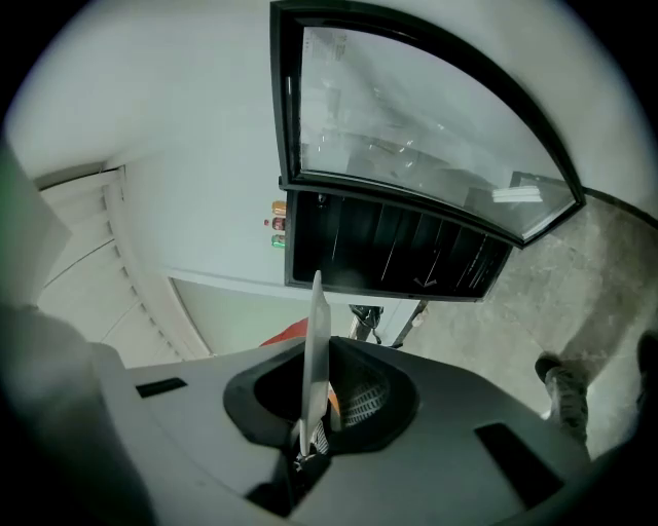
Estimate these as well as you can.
Tell which is farther away: the point at column 385, row 316 or the point at column 413, row 178. Answer in a sentence.
=> It's the point at column 385, row 316.
Does the point at column 355, row 165 lie farther from the camera than the point at column 429, row 347?
=> no
Which is nearer to the camera, would you say: the point at column 430, row 277 or the point at column 454, row 305? Answer in a sentence.
=> It's the point at column 430, row 277.
Is the point at column 379, row 315 more distant from the camera than 0.5 metres?
=> yes
